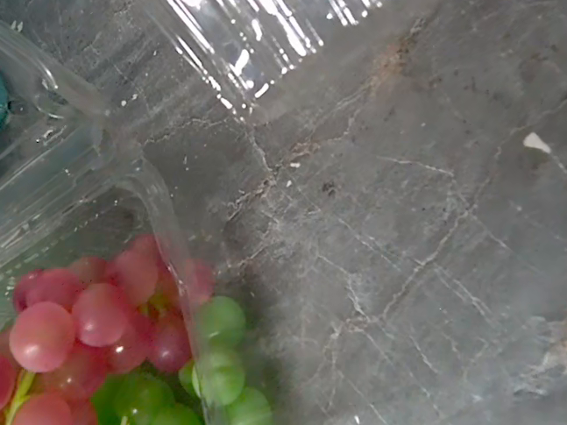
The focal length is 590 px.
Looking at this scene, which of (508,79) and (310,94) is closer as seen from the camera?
(508,79)

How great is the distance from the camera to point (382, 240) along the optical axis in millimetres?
217

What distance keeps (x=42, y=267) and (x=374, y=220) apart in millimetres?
186

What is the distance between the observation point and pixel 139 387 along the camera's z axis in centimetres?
22.4

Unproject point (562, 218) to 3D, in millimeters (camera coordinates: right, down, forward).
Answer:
(85, 1, 190)

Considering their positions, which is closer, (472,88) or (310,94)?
(472,88)

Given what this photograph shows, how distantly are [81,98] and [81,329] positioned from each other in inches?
5.54

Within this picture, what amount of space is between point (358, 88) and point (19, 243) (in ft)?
0.68

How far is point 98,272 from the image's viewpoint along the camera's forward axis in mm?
223

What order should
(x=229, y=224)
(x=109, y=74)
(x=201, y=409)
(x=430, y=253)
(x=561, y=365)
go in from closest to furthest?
(x=561, y=365) → (x=430, y=253) → (x=201, y=409) → (x=229, y=224) → (x=109, y=74)

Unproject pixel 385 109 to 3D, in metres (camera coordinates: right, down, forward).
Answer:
(0.037, -0.037, 0.219)

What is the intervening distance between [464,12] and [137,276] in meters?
0.15

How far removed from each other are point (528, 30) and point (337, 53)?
0.07 m

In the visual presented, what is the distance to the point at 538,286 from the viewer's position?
0.19 meters

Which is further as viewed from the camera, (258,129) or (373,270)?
(258,129)

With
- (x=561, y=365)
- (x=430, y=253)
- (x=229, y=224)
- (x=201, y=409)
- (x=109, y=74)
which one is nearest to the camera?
(x=561, y=365)

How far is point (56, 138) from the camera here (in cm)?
30.9

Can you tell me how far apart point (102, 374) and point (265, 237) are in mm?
78

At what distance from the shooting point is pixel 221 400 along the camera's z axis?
218mm

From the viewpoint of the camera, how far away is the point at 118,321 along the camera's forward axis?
0.686 ft

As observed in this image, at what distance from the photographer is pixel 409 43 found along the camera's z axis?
0.707ft

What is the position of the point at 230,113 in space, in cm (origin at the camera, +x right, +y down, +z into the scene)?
(-2.4, -4.1, 25.4)

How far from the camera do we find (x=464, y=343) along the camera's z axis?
7.99 inches
